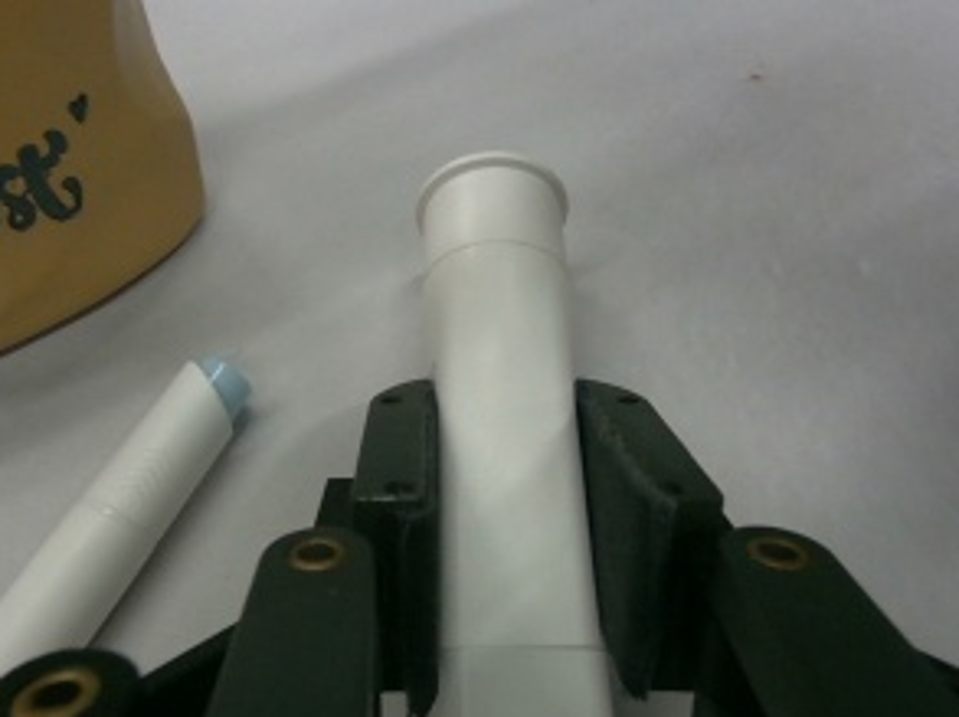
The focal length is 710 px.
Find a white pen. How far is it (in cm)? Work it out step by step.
Location: (57, 604)
Opposite edges: (38, 555), (110, 611)
Span in pixels = sqrt((110 - 38)^2 + (611 - 555)^2) = 91 px
Physical span ≈ 1.3 cm
Distance from the camera = focal length * physical span / span in pixels = 710 * 1.3 / 91 = 10.1 cm
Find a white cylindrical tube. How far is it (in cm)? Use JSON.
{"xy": [525, 712], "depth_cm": 7.0}
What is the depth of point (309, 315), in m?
0.132
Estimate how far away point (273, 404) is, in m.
0.122
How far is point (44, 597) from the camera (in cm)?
9.4
